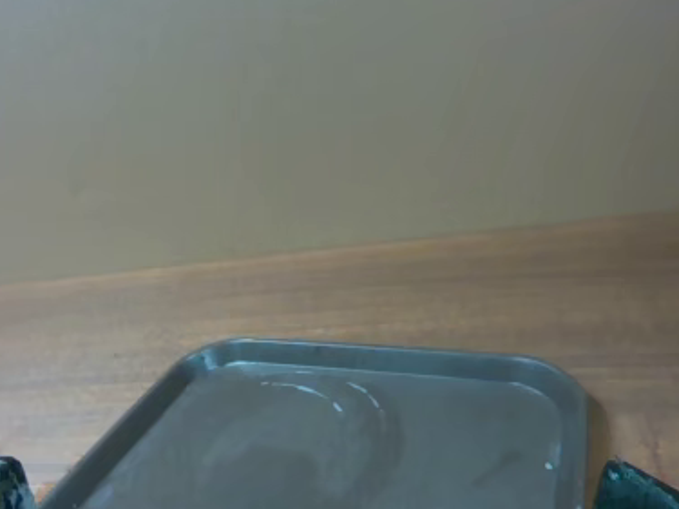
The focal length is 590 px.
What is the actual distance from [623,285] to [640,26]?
8.90 inches

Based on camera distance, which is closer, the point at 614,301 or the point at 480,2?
the point at 614,301

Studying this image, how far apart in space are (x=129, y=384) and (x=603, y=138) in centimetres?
48.3

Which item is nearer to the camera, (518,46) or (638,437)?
(638,437)

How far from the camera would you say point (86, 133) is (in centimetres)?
64.0

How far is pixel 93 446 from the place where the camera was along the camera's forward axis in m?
0.409

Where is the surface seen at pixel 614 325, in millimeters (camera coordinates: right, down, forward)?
(200, 52, 434)

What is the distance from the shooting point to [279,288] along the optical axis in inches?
23.10

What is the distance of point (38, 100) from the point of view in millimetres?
630

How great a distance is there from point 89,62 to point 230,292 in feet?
0.923

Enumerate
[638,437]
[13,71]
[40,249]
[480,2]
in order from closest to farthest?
[638,437] < [480,2] < [13,71] < [40,249]

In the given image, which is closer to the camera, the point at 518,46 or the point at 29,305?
the point at 518,46

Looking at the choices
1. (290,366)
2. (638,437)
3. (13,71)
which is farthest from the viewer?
(13,71)

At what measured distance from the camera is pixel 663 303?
448 mm

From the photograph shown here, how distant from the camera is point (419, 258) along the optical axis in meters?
0.594

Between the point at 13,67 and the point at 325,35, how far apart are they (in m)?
0.341

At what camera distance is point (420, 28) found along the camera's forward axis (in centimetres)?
54.5

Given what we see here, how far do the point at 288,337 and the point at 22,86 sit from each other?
1.359 feet

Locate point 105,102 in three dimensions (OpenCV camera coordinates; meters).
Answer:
(-0.250, -0.163, 0.620)

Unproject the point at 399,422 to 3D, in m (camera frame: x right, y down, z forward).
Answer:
(0.038, 0.108, 0.375)

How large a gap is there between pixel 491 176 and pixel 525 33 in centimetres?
13.5

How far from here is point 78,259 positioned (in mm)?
717

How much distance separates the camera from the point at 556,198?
59.9cm
